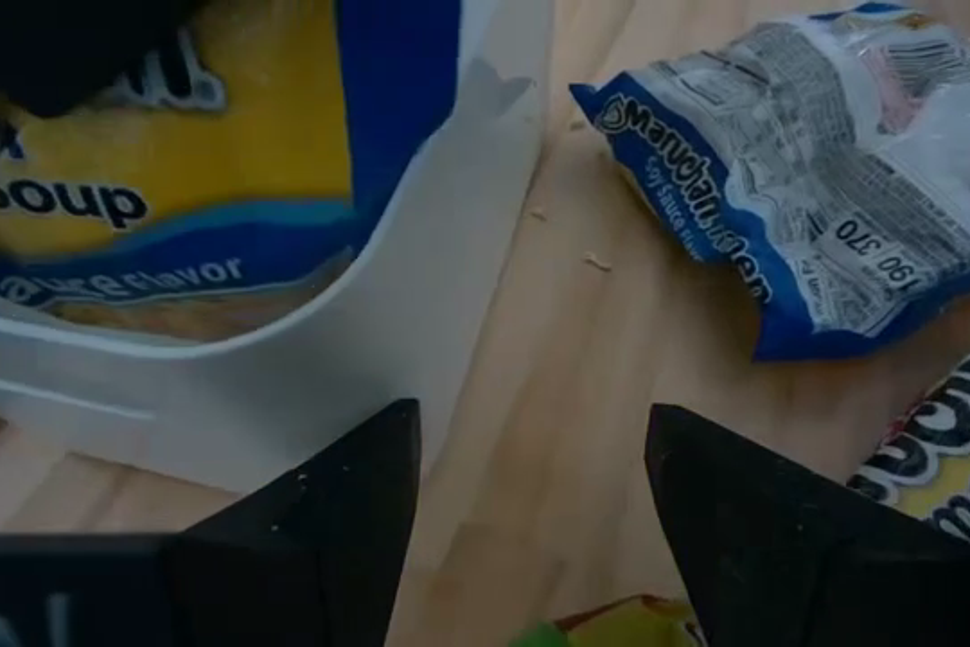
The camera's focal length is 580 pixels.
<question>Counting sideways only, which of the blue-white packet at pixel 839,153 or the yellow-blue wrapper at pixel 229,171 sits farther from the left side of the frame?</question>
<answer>the blue-white packet</answer>
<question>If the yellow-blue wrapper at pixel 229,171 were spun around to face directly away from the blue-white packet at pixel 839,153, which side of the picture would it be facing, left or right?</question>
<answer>left</answer>
